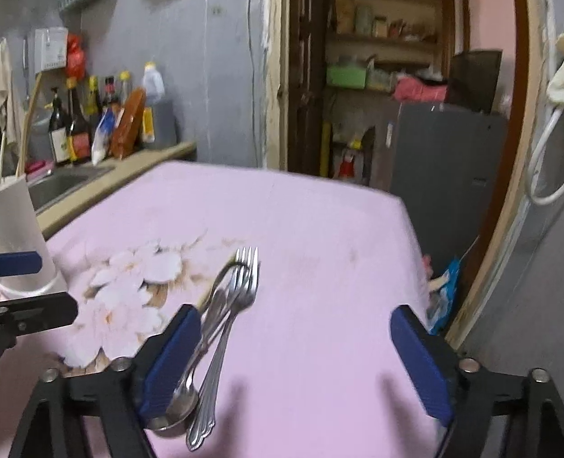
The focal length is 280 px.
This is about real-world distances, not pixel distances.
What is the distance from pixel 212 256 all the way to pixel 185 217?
9.5 centimetres

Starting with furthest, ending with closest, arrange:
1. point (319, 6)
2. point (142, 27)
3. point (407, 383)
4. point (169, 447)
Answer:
point (319, 6), point (142, 27), point (407, 383), point (169, 447)

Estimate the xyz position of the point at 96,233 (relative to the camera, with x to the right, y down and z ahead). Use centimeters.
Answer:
(-25.7, 0.5, 32.4)

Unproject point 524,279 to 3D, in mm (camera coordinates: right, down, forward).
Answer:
(752, 156, 607)

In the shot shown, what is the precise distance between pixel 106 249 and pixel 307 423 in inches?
11.61

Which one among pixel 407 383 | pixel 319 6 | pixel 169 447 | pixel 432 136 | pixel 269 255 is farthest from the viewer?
pixel 319 6

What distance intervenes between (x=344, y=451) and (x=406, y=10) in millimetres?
2166

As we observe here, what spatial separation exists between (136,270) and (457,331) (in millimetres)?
1091

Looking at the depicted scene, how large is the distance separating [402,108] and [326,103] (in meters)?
1.019

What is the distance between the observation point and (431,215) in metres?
1.028

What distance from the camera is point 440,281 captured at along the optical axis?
1043mm

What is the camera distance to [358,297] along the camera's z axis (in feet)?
0.747

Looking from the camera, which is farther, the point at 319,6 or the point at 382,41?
the point at 382,41

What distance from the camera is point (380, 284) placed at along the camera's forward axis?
0.785 ft

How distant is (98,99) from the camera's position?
0.687 metres

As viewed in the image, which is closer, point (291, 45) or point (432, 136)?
point (291, 45)

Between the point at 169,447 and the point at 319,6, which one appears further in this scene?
the point at 319,6

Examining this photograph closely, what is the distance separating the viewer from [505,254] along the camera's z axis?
64.2 cm

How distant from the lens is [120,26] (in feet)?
1.991

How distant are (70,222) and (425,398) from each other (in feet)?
1.714

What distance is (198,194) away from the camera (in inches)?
16.03

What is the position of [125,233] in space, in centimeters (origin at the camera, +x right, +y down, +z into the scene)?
(-20.3, 0.6, 32.1)

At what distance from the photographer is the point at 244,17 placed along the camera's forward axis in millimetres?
548
